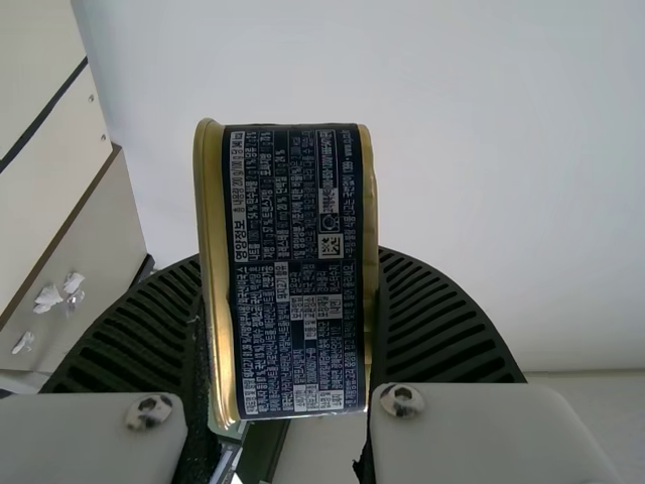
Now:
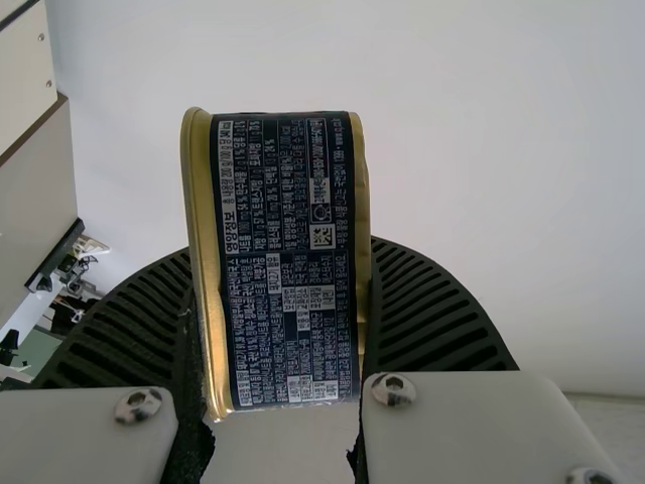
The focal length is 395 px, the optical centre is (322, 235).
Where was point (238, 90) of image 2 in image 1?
[267, 109]
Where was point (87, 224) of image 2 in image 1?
[155, 258]
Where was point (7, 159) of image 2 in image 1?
[79, 211]
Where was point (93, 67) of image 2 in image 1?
[137, 115]
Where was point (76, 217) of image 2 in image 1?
[145, 253]
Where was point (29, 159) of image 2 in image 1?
[97, 208]
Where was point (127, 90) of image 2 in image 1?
[169, 129]
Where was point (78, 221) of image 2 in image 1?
[148, 257]
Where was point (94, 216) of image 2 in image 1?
[160, 250]
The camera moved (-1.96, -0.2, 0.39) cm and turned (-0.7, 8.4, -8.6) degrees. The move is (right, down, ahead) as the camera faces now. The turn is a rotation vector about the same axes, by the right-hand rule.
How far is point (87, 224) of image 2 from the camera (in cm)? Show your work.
Match in image 1: (155, 258)
Lens distortion: small
Without the rotation = (155, 258) rotated by (0.7, -8.4, 8.6) degrees = (81, 223)
Parallax in x = 81 - 87 = -6 px, too small to triangulate
Depth by eye ≈ 147.5 cm
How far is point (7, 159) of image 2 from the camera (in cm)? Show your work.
Match in image 1: (79, 211)
Lens distortion: small
Without the rotation = (79, 211) rotated by (0.7, -8.4, 8.6) degrees = (-2, 158)
Parallax in x = -2 - 7 = -9 px, too small to triangulate
Depth by eye ≈ 80.3 cm
